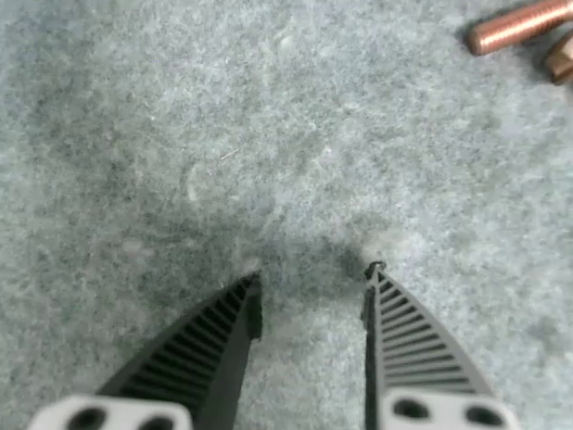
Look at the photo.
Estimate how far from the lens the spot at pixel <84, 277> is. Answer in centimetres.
13.7cm

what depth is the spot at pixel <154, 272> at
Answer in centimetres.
13.5cm

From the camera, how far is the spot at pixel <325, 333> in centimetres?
13.0cm

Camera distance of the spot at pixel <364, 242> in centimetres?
12.9cm

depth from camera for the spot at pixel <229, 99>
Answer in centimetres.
13.4cm

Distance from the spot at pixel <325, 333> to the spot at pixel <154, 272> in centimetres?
5.8cm

